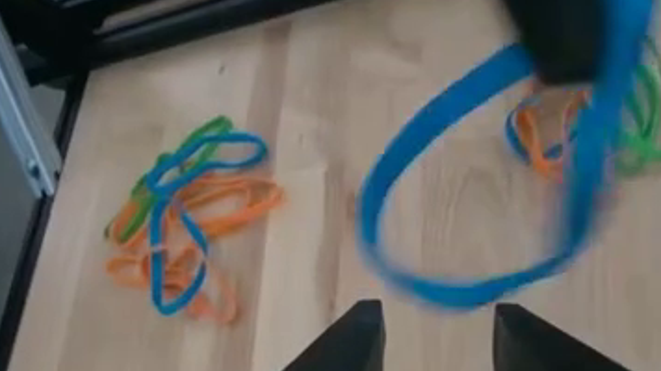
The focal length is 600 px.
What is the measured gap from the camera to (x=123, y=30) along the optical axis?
1.567 feet

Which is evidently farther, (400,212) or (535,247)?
(400,212)

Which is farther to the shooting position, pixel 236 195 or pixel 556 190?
pixel 236 195

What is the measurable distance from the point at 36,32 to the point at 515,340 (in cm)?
46.6

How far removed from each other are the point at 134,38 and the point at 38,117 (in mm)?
90

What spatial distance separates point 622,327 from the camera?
0.789 feet

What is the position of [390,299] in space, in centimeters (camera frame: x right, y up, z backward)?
(3.0, -5.7, -29.5)

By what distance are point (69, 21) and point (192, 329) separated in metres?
0.265

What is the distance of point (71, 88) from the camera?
49.6cm

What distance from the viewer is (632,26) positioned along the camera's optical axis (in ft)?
0.251

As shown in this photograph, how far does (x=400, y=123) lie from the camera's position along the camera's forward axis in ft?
1.121

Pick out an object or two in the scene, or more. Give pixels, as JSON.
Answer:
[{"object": "blue rubber band", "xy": [505, 182]}]

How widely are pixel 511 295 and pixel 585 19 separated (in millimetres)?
212

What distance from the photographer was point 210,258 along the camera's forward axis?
1.173 ft

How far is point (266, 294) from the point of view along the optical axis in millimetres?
330

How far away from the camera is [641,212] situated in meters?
0.259

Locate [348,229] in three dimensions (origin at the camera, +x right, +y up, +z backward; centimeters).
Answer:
(1.0, -2.4, -32.6)
